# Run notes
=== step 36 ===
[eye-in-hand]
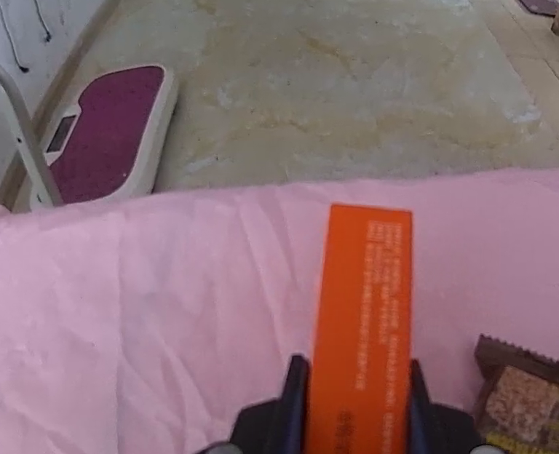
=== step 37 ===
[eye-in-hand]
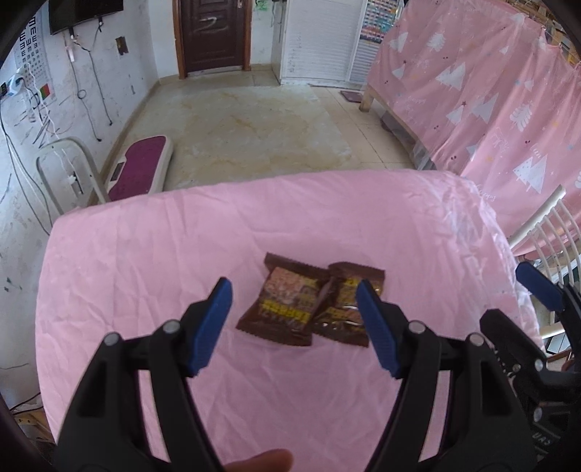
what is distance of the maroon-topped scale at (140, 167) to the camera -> 102.1 cm
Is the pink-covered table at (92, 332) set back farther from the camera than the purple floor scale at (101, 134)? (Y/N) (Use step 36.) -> N
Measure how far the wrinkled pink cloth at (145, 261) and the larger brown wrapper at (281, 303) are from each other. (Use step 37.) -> 11.3 cm
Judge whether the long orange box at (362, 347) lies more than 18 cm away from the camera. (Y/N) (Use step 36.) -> N
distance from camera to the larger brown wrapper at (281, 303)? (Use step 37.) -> 13.3 cm
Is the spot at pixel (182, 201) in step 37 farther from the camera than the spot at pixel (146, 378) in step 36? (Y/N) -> Y
